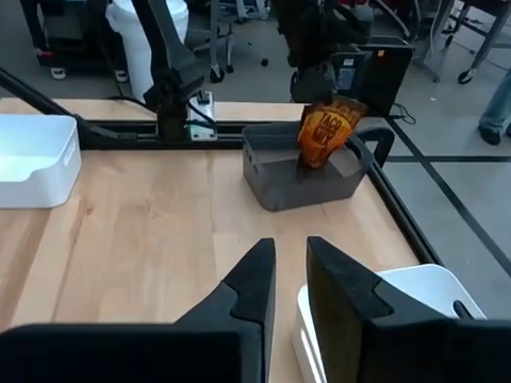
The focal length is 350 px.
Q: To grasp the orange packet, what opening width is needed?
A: 78 mm.
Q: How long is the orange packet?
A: 124 mm.
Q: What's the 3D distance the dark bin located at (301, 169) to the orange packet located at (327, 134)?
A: 72 mm.
